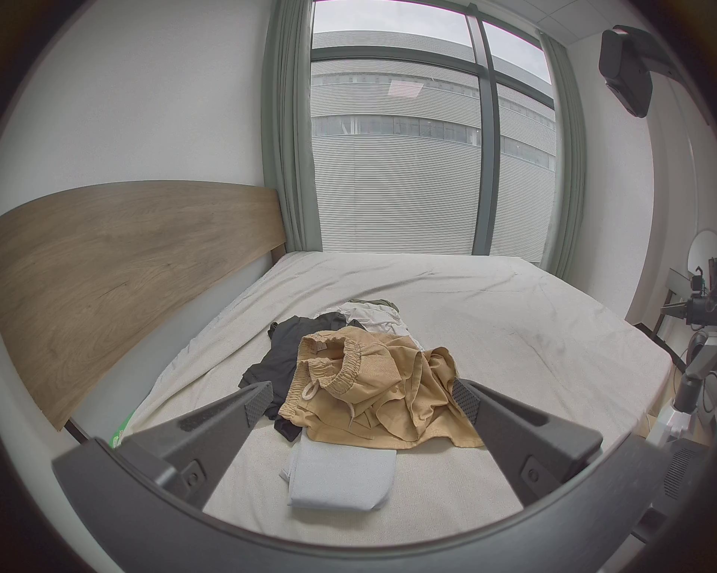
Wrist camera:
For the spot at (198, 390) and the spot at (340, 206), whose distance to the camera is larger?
the spot at (340, 206)
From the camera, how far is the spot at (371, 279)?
91.0 cm
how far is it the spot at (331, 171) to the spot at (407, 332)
131.6 cm
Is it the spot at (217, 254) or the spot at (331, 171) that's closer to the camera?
the spot at (217, 254)
